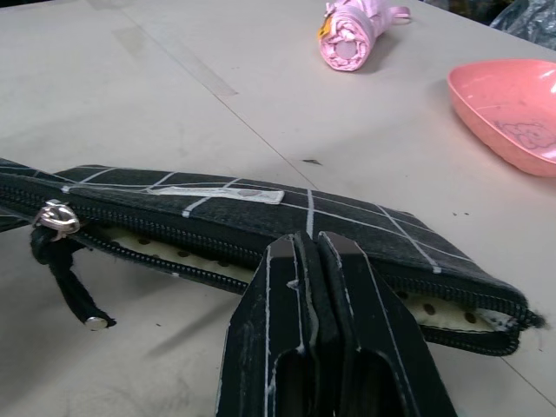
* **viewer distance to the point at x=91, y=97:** 31.5cm
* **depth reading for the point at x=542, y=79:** 32.2cm
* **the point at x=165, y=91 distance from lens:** 32.8cm
